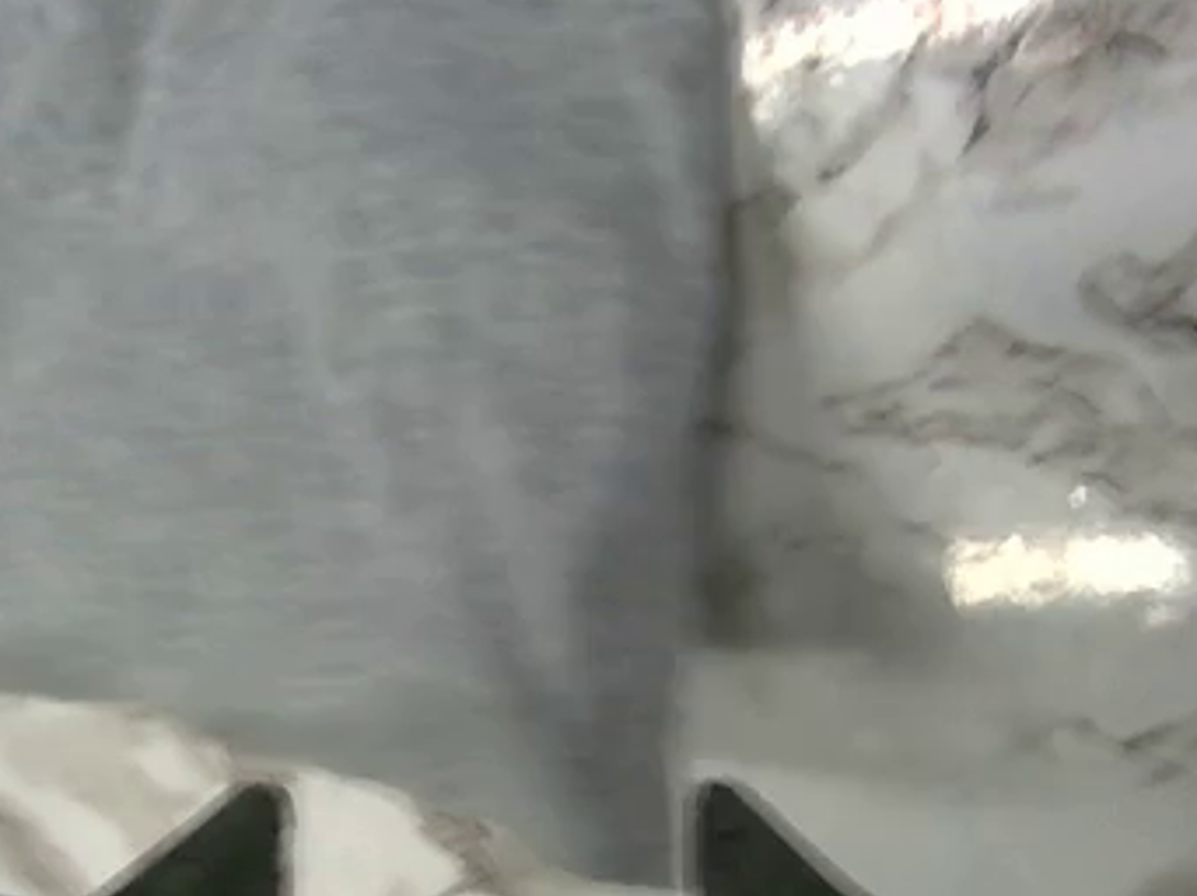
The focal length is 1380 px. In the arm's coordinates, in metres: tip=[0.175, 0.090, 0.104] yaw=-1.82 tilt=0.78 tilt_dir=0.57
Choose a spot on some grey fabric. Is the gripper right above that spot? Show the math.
Grey fabric: at (134, 218)
Where the gripper would land: (847, 577)
Offset right in the image ≈ -0.159 m
Offset up in the image ≈ 0.049 m
Image right, in the arm's axes = (cos(yaw), sin(yaw)) = (cos(-1.82), sin(-1.82)) = (-0.247, -0.969)
Image up, in the arm's axes = (-sin(yaw), cos(yaw)) = (0.969, -0.247)
Move = offset right × image right + offset up × image up = -0.159 × (-0.247, -0.969) + 0.049 × (0.969, -0.247) = (0.087, 0.142) m
Goal = tip + move = (0.175, 0.090) + (0.087, 0.142) = (0.262, 0.232) m
Length of the move = √(0.087² + 0.142²) = 0.167 m
Lined up (within 0.02 m)? 0.167 ≥ 0.02, so no
